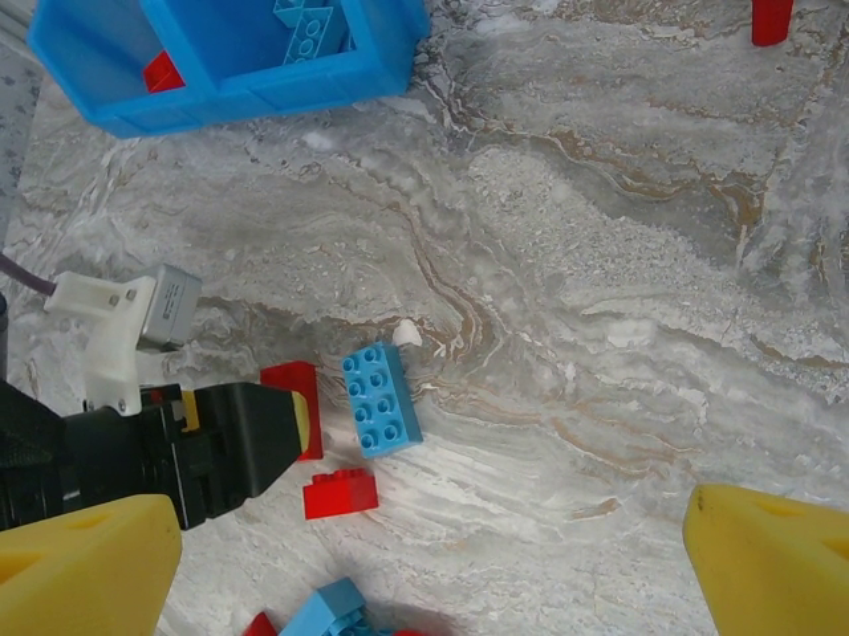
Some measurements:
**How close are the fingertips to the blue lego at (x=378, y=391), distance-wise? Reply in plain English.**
Approximately 0.220 m.

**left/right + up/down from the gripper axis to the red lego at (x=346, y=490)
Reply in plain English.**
To center the red lego at (x=346, y=490) on the tool axis, the gripper moves 0.045 m to the left and 0.141 m down.

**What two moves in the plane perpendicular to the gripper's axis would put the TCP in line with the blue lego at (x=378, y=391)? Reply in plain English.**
It's 0.029 m to the left and 0.100 m down in the gripper's frame.

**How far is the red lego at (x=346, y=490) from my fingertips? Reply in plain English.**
0.214 m in a straight line.

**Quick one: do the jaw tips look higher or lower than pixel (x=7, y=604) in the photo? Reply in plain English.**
In the photo, the jaw tips appear higher than pixel (x=7, y=604).

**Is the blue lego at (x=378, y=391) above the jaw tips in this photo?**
Yes.

